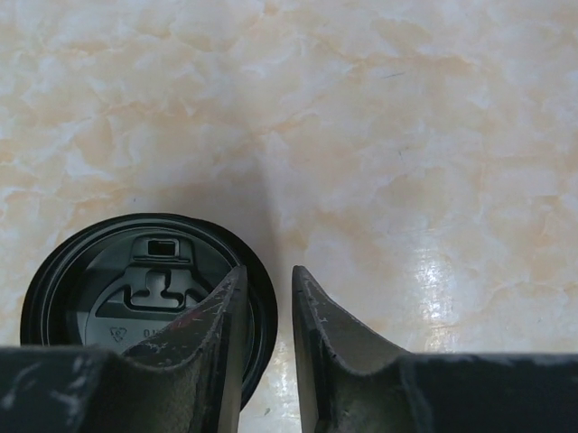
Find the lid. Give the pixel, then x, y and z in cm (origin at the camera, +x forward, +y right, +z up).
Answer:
(123, 280), at (16.1, -6.9, -2.7)

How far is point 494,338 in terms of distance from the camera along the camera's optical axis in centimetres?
19.3

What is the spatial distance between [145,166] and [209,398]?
0.522 ft

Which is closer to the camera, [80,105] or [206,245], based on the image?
[206,245]

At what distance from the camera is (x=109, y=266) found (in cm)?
16.3

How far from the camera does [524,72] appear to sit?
191 millimetres

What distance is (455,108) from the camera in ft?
0.634

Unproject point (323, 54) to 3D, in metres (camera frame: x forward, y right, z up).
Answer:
(0.197, 0.017, 0.081)

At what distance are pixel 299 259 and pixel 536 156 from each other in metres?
0.126

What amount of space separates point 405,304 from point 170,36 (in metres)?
0.183

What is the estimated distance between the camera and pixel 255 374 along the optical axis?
0.537 feet

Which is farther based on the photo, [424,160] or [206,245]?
[424,160]

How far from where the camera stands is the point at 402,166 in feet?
0.640

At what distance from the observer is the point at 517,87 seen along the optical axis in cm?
19.2

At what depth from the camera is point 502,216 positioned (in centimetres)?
19.3

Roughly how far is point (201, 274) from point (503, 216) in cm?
14.7

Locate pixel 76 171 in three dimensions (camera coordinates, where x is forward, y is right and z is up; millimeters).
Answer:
(205, -114, 24)
